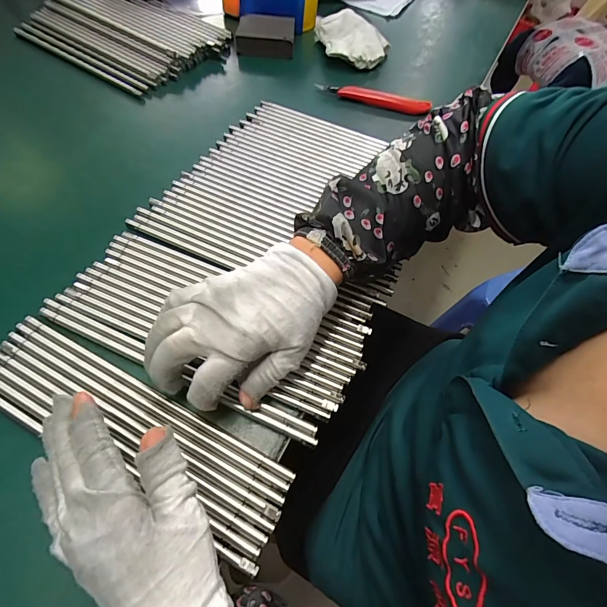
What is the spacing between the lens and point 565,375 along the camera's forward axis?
194mm

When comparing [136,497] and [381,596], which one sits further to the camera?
[381,596]

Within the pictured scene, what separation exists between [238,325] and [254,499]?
0.375 ft

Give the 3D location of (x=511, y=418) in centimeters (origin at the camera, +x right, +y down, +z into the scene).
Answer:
(10.3, 5.7, 18.6)

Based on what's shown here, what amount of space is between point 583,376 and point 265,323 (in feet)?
0.583

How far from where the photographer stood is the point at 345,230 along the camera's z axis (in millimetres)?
269

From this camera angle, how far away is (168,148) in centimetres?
42.5

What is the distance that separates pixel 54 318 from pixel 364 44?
51.3 cm

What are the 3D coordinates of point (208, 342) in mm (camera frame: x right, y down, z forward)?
(-62, 25, 241)

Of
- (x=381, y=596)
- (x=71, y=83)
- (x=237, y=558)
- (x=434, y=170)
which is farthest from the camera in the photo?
(x=71, y=83)

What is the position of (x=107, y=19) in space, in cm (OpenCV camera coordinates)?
(-26.8, -39.0, 51.1)

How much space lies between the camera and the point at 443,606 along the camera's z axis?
20.6 cm

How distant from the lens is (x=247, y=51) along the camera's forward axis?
0.540m

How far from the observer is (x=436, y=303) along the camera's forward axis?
1.233 m

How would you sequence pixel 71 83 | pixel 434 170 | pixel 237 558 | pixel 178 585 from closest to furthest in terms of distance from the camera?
pixel 178 585 < pixel 237 558 < pixel 434 170 < pixel 71 83

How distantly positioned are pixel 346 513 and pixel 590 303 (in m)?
0.293

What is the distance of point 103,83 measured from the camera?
473 millimetres

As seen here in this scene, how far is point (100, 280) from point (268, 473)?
21.5 cm

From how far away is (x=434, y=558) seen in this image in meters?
0.220

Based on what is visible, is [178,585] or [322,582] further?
[322,582]

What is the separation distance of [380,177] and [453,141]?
0.060 metres

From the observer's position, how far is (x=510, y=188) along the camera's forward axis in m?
0.263
